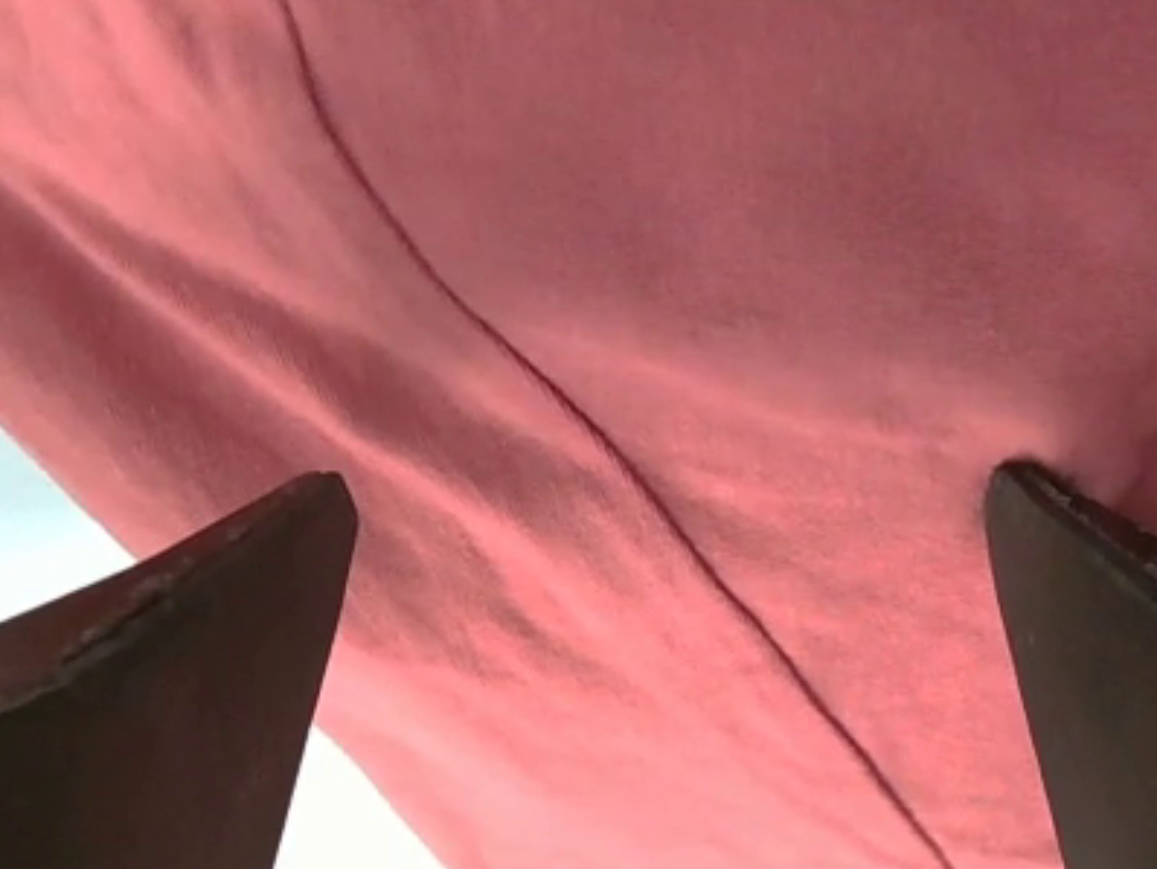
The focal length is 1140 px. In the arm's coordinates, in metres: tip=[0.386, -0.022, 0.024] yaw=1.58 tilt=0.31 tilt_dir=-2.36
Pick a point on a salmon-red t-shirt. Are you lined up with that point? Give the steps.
Salmon-red t-shirt: at (646, 114)
Going straight down, the gripper lands at: (674, 459)
Offset right in the image ≈ -0.003 m
Offset up in the image ≈ 0.050 m
Image right, in the arm's axes = (cos(yaw), sin(yaw)) = (cos(1.58), sin(1.58)) = (-0.009, 1.000)
Image up, in the arm's axes = (-sin(yaw), cos(yaw)) = (-1.000, -0.009)
Move = offset right × image right + offset up × image up = -0.003 × (-0.009, 1.000) + 0.050 × (-1.000, -0.009) = (-0.050, -0.003) m
Goal = tip + move = (0.386, -0.022) + (-0.050, -0.003) = (0.336, -0.025) m
Length of the move = √((-0.050)² + (-0.003)²) = 0.050 m
Lined up (within 0.02 m)? 0.050 ≥ 0.02, so no
